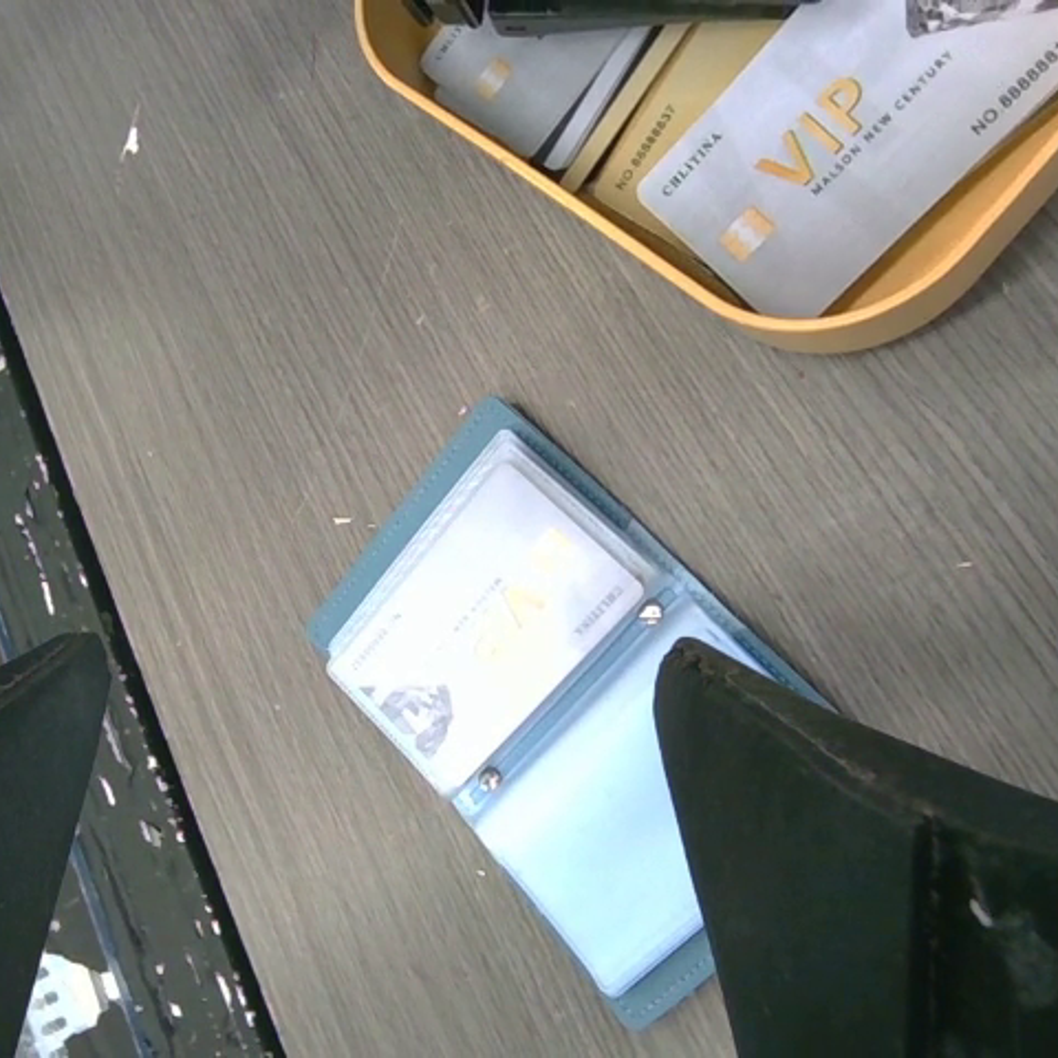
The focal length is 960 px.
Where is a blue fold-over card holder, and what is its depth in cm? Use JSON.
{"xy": [510, 607], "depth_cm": 27.4}
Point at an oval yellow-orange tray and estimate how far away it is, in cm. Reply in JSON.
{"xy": [977, 236], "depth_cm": 20.2}
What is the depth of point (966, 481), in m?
0.227
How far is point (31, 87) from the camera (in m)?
0.426
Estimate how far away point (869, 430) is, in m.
0.238
